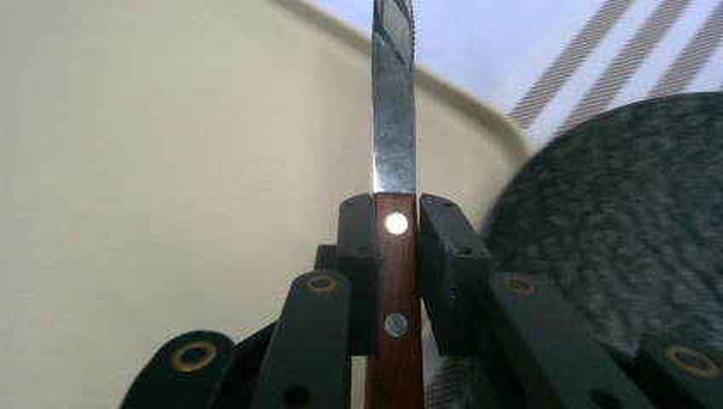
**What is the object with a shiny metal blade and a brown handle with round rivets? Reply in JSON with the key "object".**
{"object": "knife"}

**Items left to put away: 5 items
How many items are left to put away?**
There are 5 items left to put away.

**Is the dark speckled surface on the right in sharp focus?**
No, the dark speckled surface looks somewhat blurry.

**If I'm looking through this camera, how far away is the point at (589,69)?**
18.8 cm

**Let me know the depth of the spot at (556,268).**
13.7 cm

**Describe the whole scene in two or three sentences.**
A black gripper holds a knife by its brown handle, with the metal blade pointing away from the camera. Below it are a beige tray-like surface on the left and a dark, speckled round object on the right. A white cloth with greyish-brown stripes shows in the upper right.

